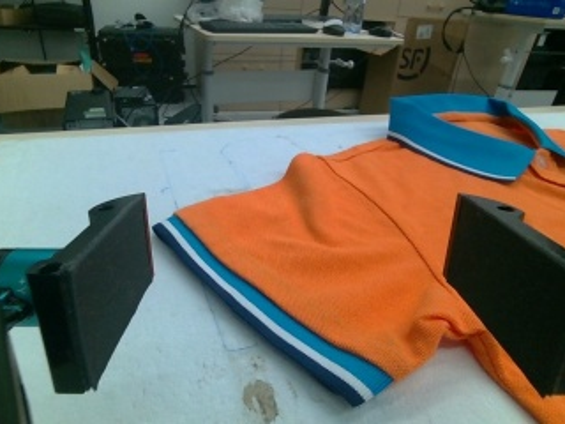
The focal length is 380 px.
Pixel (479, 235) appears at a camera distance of 0.094 meters.
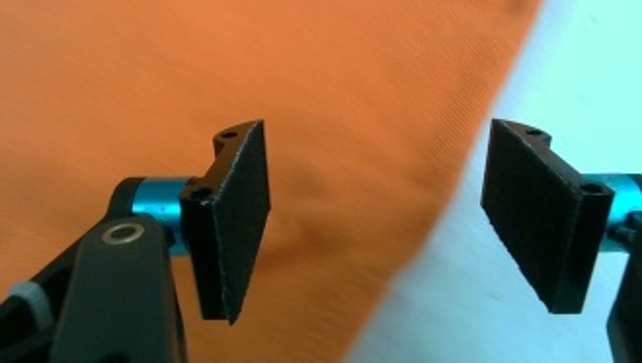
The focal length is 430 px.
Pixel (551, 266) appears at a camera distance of 0.080 meters.
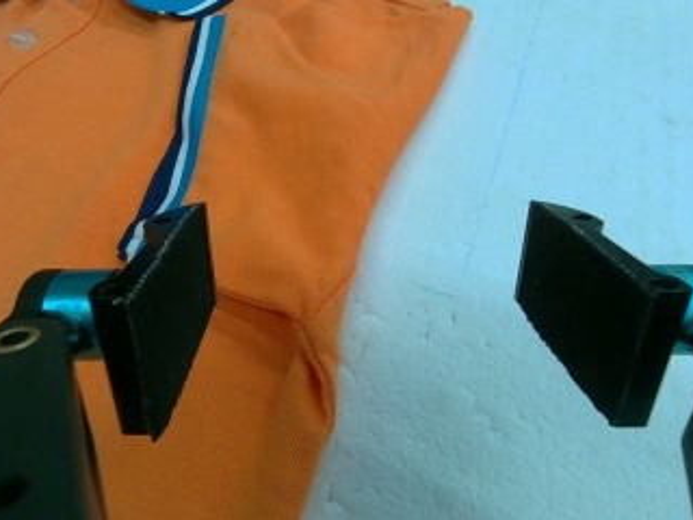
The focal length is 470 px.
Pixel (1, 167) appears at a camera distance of 0.184 meters.
